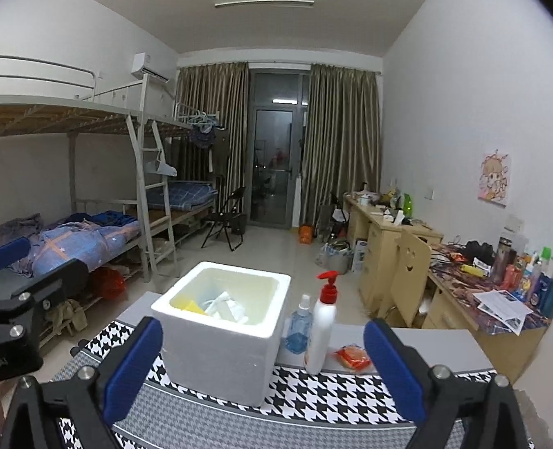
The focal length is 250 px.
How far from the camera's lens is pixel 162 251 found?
212.7 cm

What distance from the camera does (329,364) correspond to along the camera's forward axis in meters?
0.42

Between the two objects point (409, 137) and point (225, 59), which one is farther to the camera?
point (225, 59)

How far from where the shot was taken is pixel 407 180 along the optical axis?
8.371 feet

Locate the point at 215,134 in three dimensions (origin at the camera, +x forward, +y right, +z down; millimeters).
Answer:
(2959, -751, -1146)

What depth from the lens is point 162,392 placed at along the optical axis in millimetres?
312

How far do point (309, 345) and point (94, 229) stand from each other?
155.9 cm

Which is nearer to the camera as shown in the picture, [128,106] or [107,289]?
[107,289]

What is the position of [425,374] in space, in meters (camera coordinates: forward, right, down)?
(0.064, 0.053, 0.050)

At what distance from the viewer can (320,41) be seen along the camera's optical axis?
3081mm

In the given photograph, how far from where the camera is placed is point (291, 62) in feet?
11.16

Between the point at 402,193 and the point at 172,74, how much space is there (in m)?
3.95

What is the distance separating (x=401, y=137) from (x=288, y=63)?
2.14 metres

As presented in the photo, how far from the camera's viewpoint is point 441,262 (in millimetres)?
1028

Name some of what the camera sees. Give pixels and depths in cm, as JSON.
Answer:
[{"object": "bench", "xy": [270, 444], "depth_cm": 24.9}, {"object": "white foam box", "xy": [221, 338], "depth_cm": 28.4}, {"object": "blue spray bottle", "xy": [300, 329], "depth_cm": 44.7}, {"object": "red-capped pump bottle", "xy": [322, 329], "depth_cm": 37.4}, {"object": "orange packet", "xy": [352, 356], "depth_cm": 42.0}]

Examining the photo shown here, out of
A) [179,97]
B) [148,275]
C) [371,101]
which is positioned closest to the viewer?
[148,275]

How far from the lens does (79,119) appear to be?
4.463ft

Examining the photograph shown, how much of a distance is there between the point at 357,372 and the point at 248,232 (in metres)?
3.48
